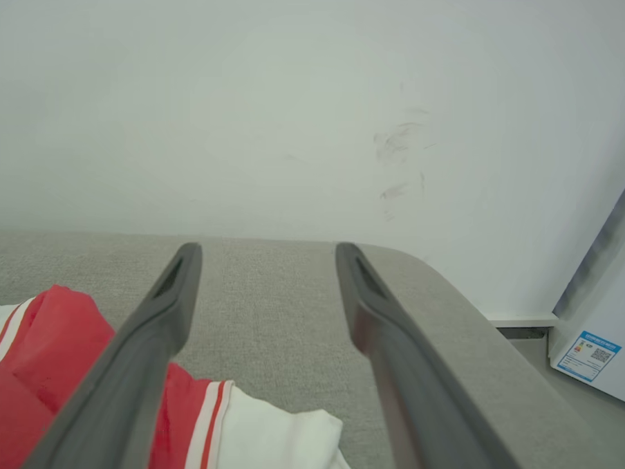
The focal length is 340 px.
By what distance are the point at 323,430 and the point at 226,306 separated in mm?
138

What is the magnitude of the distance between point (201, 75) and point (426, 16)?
0.341 m

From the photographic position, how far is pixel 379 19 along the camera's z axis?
1.628 ft

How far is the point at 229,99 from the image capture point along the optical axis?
0.497 meters

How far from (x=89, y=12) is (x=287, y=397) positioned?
0.528 m

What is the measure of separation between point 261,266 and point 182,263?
0.926 ft

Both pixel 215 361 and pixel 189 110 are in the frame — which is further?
pixel 189 110

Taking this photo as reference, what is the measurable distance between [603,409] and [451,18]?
35.47 inches

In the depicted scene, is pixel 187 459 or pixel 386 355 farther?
pixel 187 459

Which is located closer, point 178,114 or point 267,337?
point 267,337

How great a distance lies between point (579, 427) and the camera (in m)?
0.268

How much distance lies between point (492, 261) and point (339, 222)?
0.366m

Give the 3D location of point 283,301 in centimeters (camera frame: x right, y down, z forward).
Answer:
(-2.8, 6.3, 32.0)

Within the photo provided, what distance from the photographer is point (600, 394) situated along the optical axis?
0.858 m

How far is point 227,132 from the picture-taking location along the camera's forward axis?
0.519m

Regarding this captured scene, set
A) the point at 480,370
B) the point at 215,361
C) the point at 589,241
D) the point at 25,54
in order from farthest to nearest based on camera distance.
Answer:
the point at 589,241 → the point at 25,54 → the point at 480,370 → the point at 215,361

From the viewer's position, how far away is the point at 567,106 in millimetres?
631

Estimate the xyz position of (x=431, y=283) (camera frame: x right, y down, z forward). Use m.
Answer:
(0.143, 0.059, 0.430)

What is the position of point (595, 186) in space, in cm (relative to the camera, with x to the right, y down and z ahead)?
(56.2, -9.6, 73.0)

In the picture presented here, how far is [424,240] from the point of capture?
69.8 cm

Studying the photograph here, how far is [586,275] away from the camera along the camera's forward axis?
0.824 meters

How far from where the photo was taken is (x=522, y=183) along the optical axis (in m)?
0.687

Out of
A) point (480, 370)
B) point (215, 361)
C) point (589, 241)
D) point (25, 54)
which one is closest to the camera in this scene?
point (215, 361)
